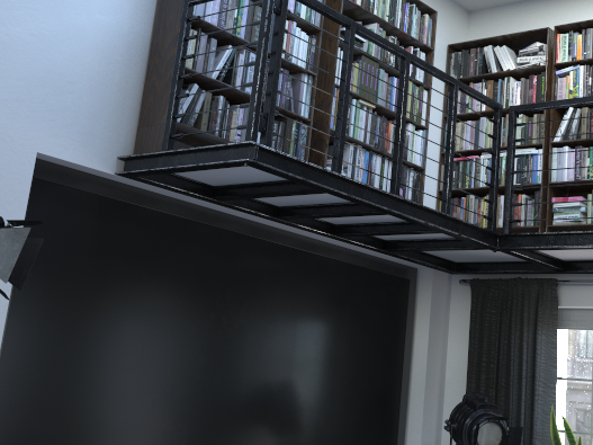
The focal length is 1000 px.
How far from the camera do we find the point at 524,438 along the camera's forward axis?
665cm

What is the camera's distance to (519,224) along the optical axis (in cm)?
683

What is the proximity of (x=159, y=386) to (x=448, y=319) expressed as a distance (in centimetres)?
266

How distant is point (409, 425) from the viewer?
7139 millimetres

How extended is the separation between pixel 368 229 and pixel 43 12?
239 cm

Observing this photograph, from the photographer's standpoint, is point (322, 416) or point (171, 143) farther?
point (322, 416)

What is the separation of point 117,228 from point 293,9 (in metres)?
1.64

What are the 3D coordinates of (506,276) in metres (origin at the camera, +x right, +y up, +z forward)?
(1.50, -0.38, 7.13)

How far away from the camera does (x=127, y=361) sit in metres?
5.31

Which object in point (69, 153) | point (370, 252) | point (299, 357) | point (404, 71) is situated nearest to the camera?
point (69, 153)

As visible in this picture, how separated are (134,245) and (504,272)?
2.89m

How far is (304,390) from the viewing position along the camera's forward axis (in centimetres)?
633

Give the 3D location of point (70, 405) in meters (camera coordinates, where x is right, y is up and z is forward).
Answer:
(-1.10, -0.88, 5.04)

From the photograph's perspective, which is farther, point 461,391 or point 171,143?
point 461,391

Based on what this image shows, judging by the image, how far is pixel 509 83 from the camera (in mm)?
7103

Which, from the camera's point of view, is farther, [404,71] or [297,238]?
[297,238]

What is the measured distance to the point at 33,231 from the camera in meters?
4.90

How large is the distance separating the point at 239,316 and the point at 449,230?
4.34 feet

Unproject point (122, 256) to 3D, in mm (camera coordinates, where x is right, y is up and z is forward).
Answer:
(-906, -170, 5295)

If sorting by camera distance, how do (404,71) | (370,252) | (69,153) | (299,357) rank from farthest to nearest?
(370,252) > (299,357) > (404,71) > (69,153)

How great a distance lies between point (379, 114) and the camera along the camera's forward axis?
6.53 meters

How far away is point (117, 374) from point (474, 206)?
9.84 ft

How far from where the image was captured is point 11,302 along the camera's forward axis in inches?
189
